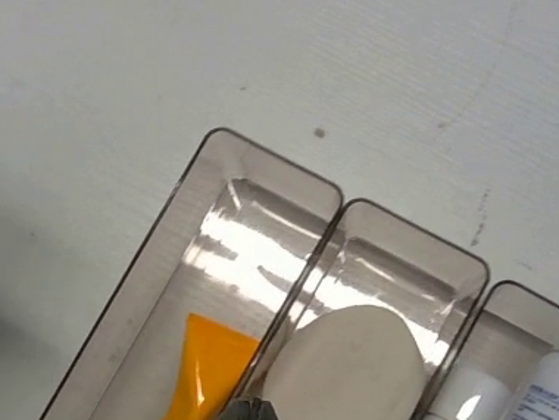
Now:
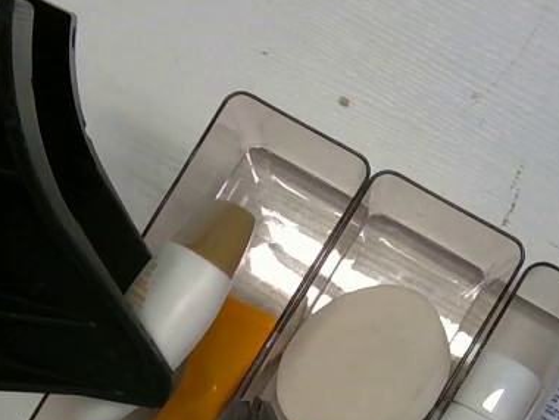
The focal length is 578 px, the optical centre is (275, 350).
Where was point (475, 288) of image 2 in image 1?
[448, 305]
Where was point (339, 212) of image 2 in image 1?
[317, 236]
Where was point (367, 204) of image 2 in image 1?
[343, 228]
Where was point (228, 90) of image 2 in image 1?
[209, 126]
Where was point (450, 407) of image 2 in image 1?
[426, 418]
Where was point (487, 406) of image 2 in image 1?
[461, 416]
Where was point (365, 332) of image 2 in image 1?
[345, 349]
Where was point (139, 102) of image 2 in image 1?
[125, 136]
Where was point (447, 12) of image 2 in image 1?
[414, 48]
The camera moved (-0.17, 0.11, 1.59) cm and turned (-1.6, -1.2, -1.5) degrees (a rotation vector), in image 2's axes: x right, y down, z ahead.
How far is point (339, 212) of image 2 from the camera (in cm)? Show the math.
Match in image 1: (317, 236)
Lens distortion: small
Corrected for the turn = (317, 236) rotated by (1.6, 1.2, 1.5) degrees = (333, 220)
Disparity in y = 220 - 212 = 8 px, too small to triangulate
Depth: about 32.2 cm
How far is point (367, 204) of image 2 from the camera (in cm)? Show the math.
Match in image 1: (343, 228)
Lens distortion: small
Corrected for the turn = (343, 228) rotated by (1.6, 1.2, 1.5) degrees = (359, 213)
Disparity in y = 213 - 204 = 9 px, too small to triangulate
Depth: about 30.4 cm
